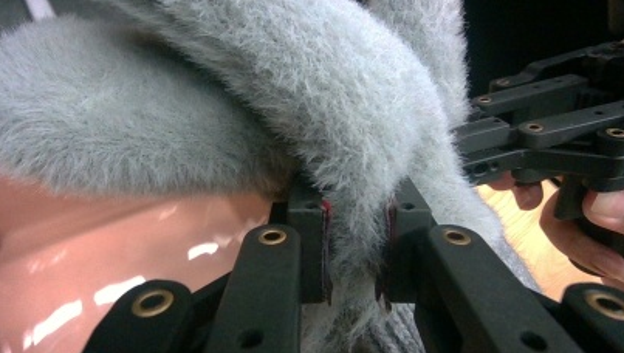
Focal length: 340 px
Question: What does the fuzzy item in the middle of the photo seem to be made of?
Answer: soft plush fabric

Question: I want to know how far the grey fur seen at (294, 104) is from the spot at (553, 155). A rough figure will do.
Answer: 118 mm

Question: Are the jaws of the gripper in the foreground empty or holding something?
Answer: holding something

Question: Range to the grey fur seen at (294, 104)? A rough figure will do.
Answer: 80 mm

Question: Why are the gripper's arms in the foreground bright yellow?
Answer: The gripper's arms aren't yellow; they are black.

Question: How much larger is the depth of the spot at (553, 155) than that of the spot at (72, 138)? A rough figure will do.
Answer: 54 mm

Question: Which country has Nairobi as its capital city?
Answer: Nairobi is the capital city of Kenya.

